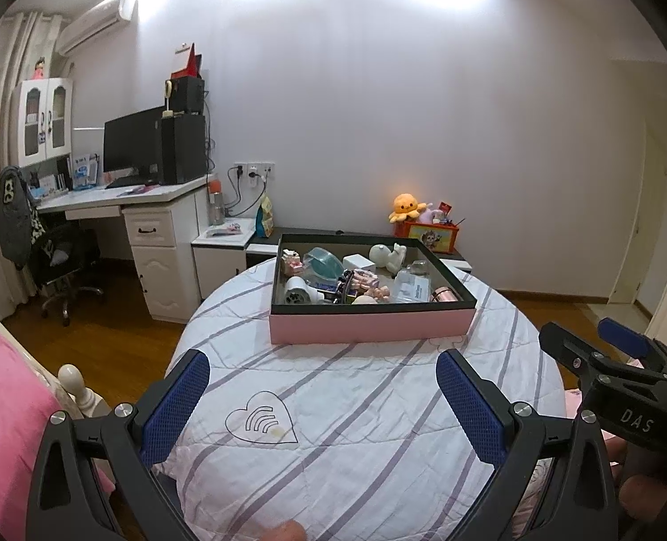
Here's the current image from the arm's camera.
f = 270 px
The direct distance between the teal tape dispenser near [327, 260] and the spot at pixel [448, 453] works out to 323mm.
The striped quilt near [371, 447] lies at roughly 209mm from the camera.
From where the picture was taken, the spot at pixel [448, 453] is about 199mm away.
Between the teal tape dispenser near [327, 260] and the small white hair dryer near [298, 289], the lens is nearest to the small white hair dryer.
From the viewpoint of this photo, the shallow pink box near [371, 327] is 334mm away.
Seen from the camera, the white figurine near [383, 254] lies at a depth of 506mm.
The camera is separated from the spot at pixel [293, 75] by 1222mm.
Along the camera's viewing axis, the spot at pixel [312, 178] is 1498mm out.
